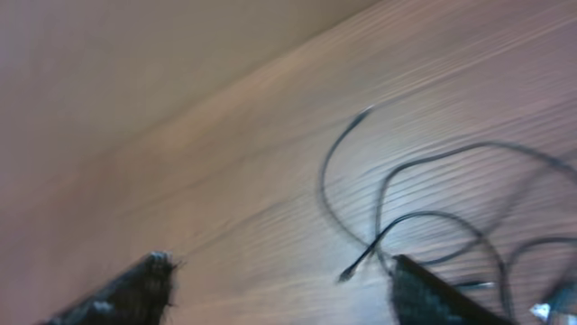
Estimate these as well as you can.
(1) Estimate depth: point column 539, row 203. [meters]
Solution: The camera is 0.330 meters from point column 539, row 203.
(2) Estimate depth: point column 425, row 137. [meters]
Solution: The camera is 0.397 meters from point column 425, row 137.
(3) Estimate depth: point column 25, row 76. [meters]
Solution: The camera is 0.455 meters from point column 25, row 76.
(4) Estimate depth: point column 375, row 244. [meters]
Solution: The camera is 0.394 meters from point column 375, row 244.
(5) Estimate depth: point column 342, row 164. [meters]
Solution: The camera is 0.438 meters from point column 342, row 164.
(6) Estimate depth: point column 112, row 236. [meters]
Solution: The camera is 0.611 meters from point column 112, row 236.
